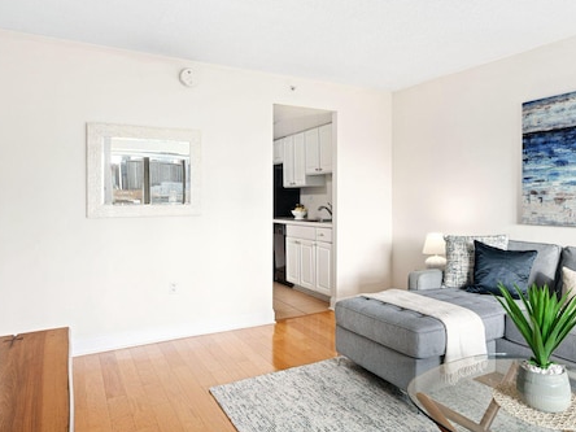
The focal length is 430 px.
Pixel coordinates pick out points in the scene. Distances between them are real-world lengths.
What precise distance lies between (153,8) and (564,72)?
300 cm

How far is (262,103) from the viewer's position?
4.18m

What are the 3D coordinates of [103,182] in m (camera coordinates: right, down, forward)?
(-1.46, -0.27, 3.55)

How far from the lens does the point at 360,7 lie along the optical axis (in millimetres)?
2760

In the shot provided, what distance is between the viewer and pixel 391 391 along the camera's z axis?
105 inches

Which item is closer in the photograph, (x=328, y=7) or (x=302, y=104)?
(x=328, y=7)

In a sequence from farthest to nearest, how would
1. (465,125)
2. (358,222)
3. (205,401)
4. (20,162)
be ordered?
(358,222) > (465,125) > (20,162) > (205,401)

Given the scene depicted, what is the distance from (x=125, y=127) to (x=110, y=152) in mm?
229

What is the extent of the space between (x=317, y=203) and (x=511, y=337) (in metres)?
3.79

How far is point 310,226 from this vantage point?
5211mm

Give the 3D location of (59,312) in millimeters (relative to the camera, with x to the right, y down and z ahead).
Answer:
(-1753, 739, 3452)

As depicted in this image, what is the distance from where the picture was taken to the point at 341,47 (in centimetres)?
348

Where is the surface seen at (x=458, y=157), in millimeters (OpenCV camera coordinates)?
(1634, -557, 4052)

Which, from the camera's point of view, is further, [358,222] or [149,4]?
[358,222]

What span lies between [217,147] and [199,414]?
2.29 m

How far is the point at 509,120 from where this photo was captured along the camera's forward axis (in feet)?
11.8

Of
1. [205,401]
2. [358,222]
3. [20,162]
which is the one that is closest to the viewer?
[205,401]

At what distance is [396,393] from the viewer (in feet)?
8.65

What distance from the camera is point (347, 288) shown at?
4703 mm

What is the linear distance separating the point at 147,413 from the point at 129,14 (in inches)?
98.7

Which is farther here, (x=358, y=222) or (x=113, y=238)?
(x=358, y=222)

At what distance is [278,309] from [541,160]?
2.96 metres

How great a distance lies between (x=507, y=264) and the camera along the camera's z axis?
3064 millimetres
